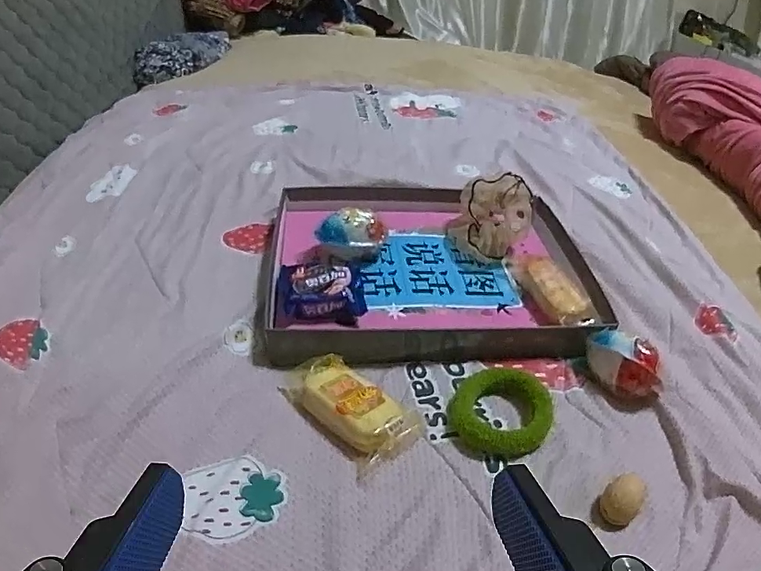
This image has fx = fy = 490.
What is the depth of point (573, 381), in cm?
36.9
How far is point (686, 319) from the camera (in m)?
0.411
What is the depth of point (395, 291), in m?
0.444
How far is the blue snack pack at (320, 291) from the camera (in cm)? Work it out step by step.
True span ≈ 7.4 cm
Edges: (278, 289), (363, 295)
Span in the image = √((363 − 278)² + (295 − 289)²) = 85 px
Depth = focal length × true span / span in the image = 490 × 7.4 / 85 = 42.7 cm
